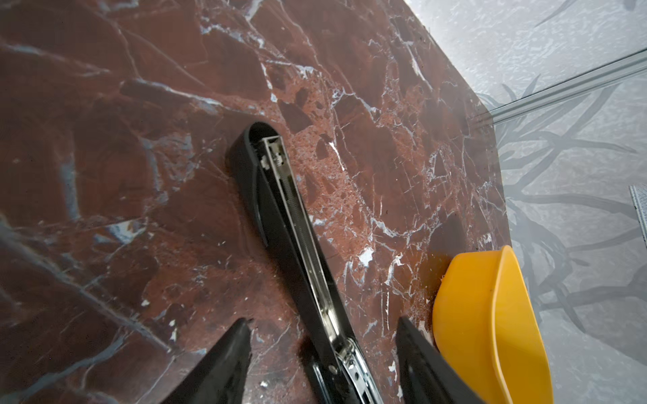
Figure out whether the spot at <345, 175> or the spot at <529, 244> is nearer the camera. the spot at <345, 175>
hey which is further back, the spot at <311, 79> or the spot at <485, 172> the spot at <485, 172>
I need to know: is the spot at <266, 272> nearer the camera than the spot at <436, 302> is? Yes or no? yes
